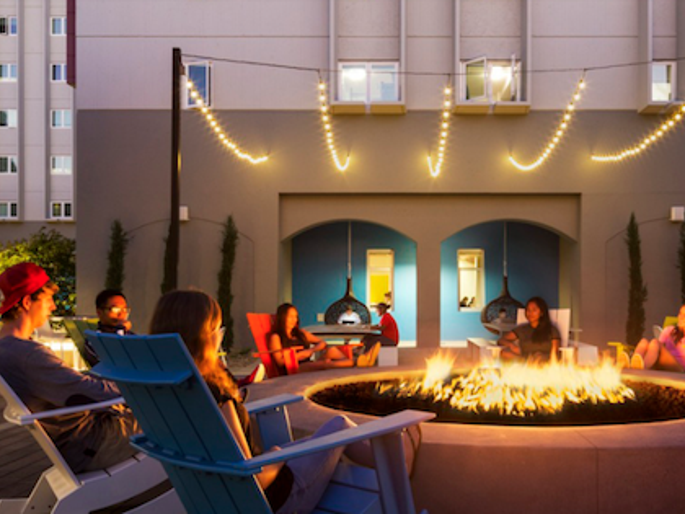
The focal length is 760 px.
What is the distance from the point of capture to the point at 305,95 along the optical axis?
13.8 m

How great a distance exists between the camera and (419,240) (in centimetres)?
1394

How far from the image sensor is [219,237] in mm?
13996

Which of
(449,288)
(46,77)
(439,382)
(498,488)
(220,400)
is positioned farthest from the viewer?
(46,77)

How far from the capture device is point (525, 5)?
1330cm

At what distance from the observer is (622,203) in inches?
524

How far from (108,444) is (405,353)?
5.79 meters

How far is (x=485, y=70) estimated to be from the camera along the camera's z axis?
43.6 ft

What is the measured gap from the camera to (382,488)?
253 centimetres

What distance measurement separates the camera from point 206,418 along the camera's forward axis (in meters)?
2.22

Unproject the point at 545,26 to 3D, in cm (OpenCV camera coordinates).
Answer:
(366, -414, 1345)

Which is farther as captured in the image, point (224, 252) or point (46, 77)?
point (46, 77)

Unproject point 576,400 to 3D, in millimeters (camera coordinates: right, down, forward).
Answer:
(1352, 830, 4301)

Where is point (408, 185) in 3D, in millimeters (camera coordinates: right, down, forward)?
(1200, -1288, 13659)

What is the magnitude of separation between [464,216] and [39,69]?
24.5 metres

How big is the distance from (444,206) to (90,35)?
7.07m

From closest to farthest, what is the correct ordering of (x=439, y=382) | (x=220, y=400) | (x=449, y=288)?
(x=220, y=400) < (x=439, y=382) < (x=449, y=288)

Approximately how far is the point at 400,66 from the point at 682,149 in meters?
5.25

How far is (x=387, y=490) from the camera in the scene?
2.53 meters

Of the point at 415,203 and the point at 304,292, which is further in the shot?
the point at 304,292

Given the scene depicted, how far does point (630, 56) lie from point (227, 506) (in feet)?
42.3

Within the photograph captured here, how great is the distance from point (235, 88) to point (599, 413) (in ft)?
36.6
